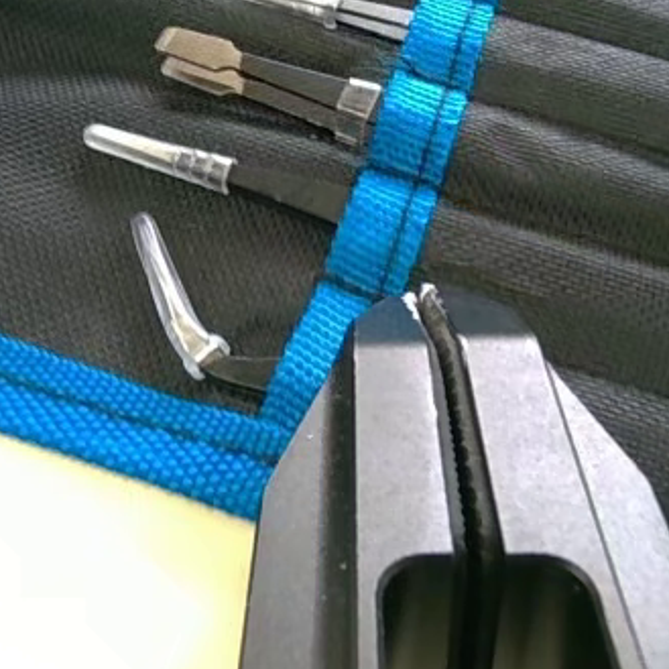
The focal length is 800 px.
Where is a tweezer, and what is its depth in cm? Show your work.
Pixel: (206, 62)
Endpoints: (155, 44), (371, 116)
Size in the image = sqrt((371 - 155)^2 + (116 - 44)^2) = 228 px
Real size: about 3.5 cm
Distance = focal length * real size / size in the image = 800 * 3.5 / 228 = 12.3 cm
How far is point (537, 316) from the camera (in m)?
0.111
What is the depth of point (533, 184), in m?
0.116
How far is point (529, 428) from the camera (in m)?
0.067
